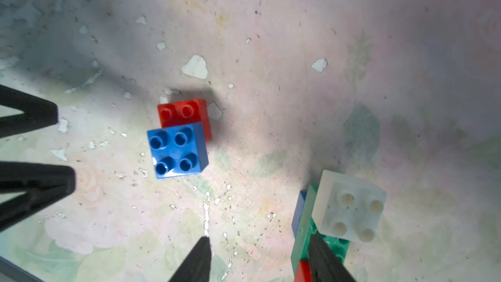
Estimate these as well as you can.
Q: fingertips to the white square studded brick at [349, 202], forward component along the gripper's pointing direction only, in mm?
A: That'd be 18 mm.
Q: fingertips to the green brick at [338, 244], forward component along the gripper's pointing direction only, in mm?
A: That'd be 24 mm.
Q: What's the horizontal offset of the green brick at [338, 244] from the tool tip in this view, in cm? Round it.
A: It's 6 cm to the right.
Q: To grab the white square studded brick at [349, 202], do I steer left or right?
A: Right, I think.
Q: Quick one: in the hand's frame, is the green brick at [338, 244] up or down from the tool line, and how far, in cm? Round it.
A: It's 4 cm down in the gripper's frame.
